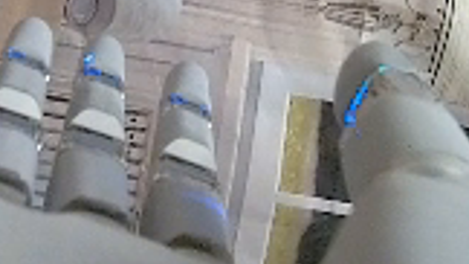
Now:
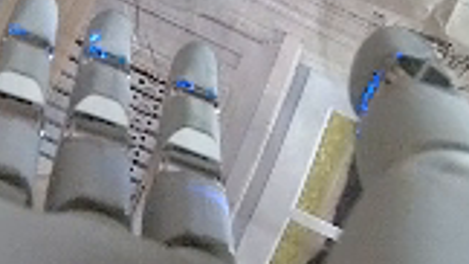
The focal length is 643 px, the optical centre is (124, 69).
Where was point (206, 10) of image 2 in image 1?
[156, 35]
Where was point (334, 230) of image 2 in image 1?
[318, 203]
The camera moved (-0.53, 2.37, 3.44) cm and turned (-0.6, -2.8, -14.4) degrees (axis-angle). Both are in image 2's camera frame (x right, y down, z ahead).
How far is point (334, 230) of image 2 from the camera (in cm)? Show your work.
Match in image 1: (318, 203)
Lens distortion: small, but non-square pixels can throw off triangulation
Depth ~ 53.4 cm
